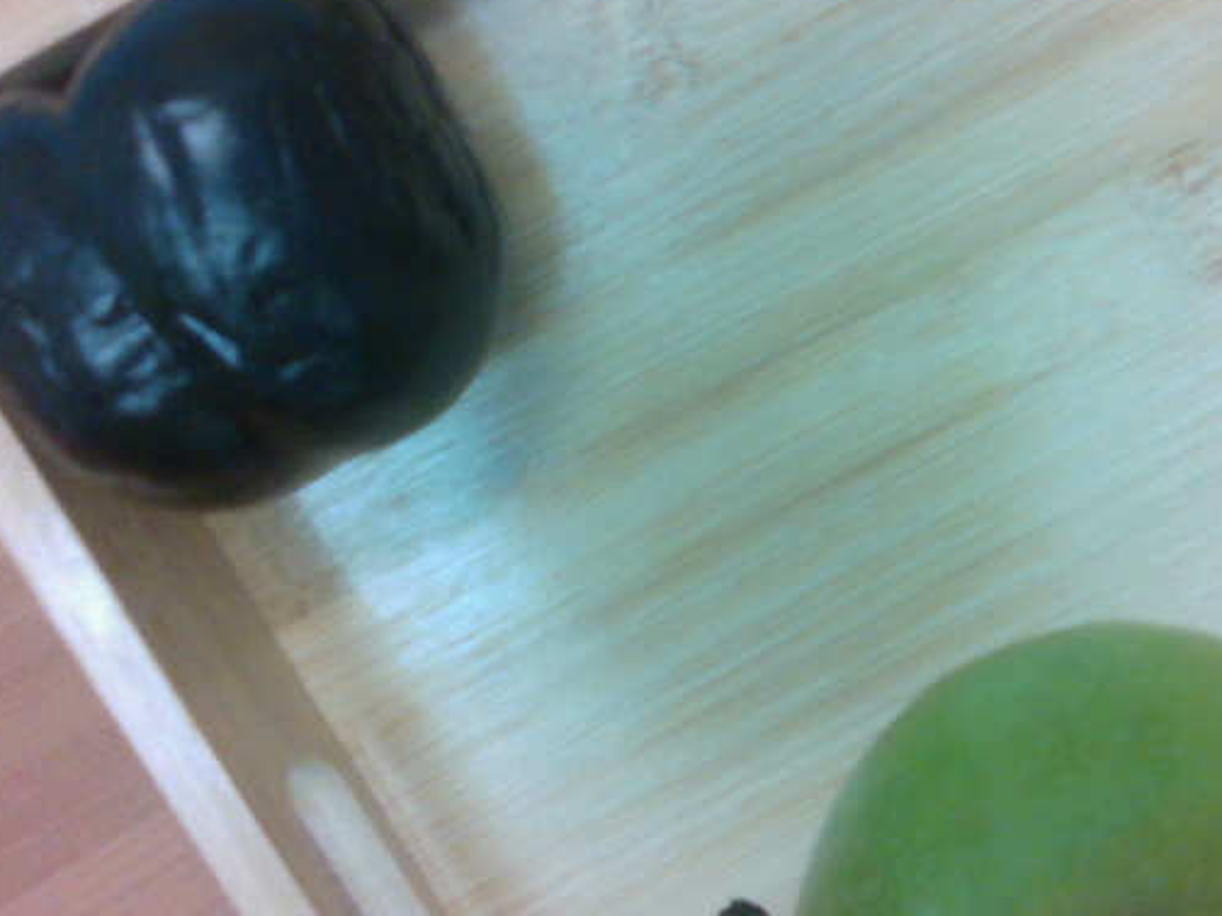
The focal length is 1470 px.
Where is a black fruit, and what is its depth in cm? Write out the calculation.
Position in the image: (229, 273)
Edge pixels: (103, 34), (339, 462)
Apparent span = sqrt((339 - 103)^2 + (462 - 34)^2) = 489 px
True span: about 5.3 cm
Depth = focal length * true span / apparent span = 1470 * 5.3 / 489 = 15.9 cm
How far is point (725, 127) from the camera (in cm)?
20.5
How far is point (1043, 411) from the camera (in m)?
0.21
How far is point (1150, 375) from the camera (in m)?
0.21
